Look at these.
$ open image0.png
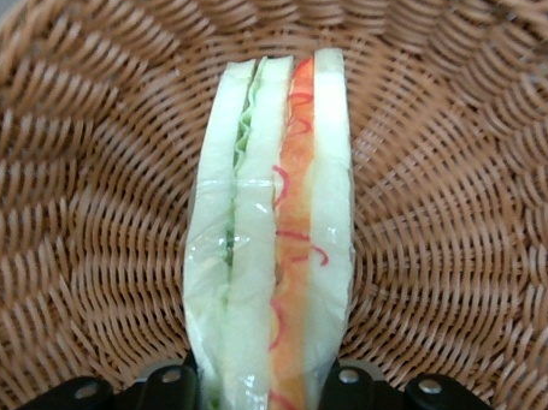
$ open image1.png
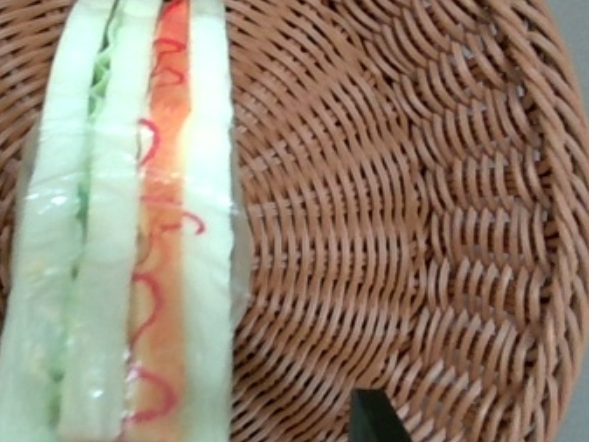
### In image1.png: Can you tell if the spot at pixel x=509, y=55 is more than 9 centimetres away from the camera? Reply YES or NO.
YES

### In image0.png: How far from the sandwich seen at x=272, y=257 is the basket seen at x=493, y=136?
12.7 centimetres

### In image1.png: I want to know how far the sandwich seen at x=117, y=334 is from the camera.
13.9 centimetres

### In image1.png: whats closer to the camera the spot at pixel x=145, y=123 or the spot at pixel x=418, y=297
the spot at pixel x=145, y=123

